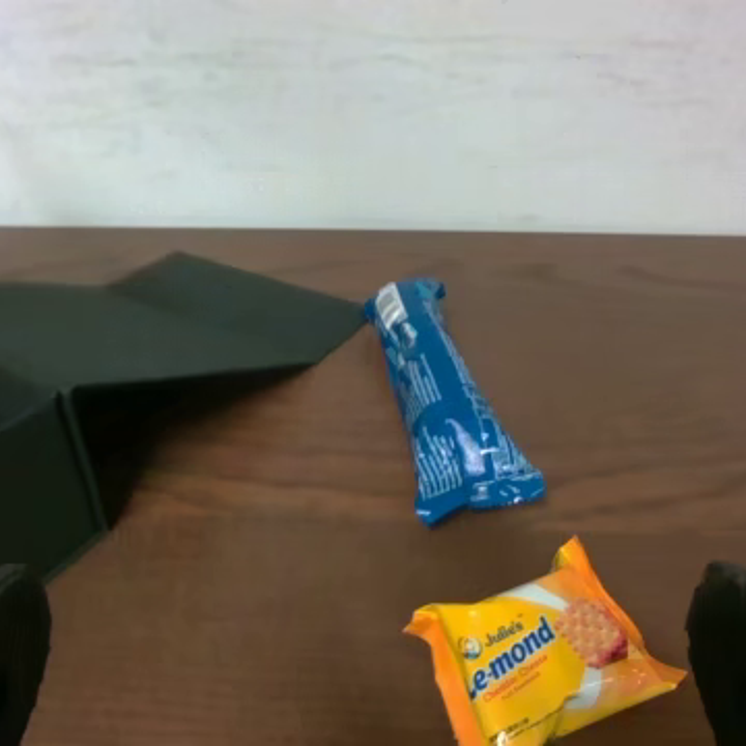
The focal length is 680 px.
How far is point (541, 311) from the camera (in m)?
0.477
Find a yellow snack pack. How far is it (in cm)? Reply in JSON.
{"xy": [546, 664], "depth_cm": 23.1}
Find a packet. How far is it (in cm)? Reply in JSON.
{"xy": [473, 467], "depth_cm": 30.0}
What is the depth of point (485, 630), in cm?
24.0
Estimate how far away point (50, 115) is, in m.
0.586
